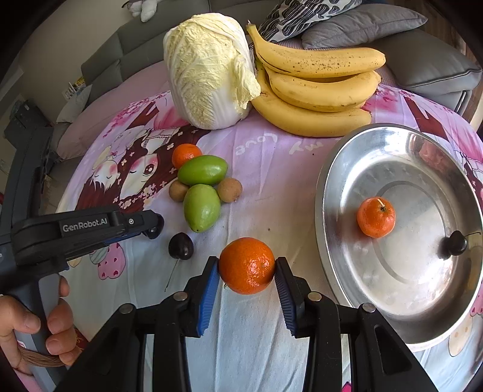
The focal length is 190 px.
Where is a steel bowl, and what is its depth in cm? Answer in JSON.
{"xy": [386, 275], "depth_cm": 12.6}
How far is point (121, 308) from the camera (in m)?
0.061
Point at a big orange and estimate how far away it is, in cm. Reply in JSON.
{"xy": [247, 261], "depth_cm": 10.6}
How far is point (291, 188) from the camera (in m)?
0.186
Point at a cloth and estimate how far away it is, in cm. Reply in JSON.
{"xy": [247, 350], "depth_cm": 12.9}
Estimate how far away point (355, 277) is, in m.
0.134
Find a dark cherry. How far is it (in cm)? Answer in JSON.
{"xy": [180, 248], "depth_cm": 17.2}
